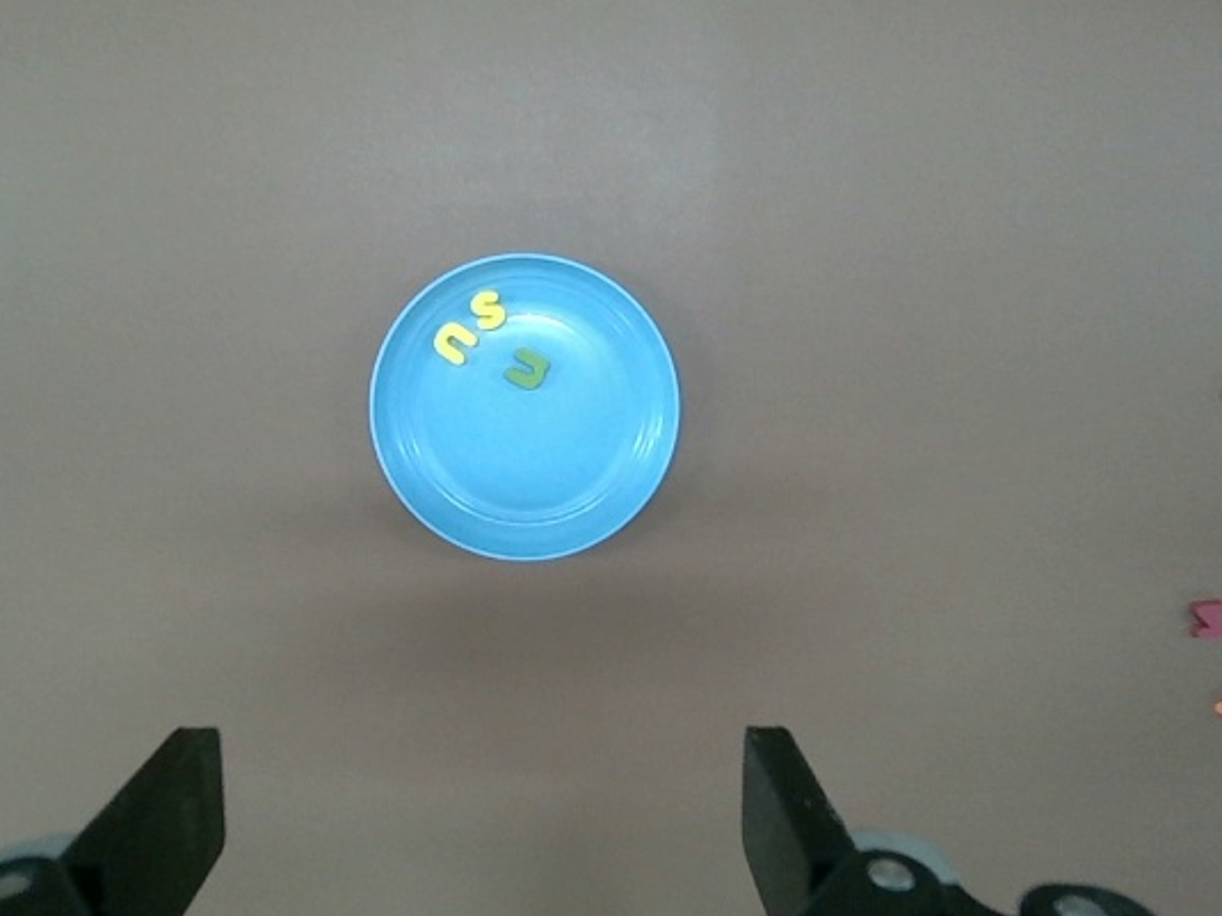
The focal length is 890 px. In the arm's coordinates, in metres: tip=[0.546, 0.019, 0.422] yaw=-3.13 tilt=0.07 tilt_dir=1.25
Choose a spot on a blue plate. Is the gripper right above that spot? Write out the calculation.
Blue plate: at (526, 403)
Going straight down, the gripper lands at: (541, 407)
Error right in the image ~ -0.010 m
Error up in the image ~ 0.003 m
Image right, in the arm's axes = (cos(yaw), sin(yaw)) = (cos(-3.13), sin(-3.13)) = (-1.000, -0.012)
Image up, in the arm's axes = (-sin(yaw), cos(yaw)) = (0.012, -1.000)
Move = error right * image right + error up * image up = -0.010 * (-1.000, -0.012) + 0.003 * (0.012, -1.000) = (0.010, -0.003) m
Target = tip + move = (0.546, 0.019) + (0.010, -0.003) = (0.556, 0.016) m
Distance to move = sqrt(0.010**2 + (-0.003)**2) = 0.010 m
Lined up (within 0.02 m)? 0.010 < 0.02, so yes
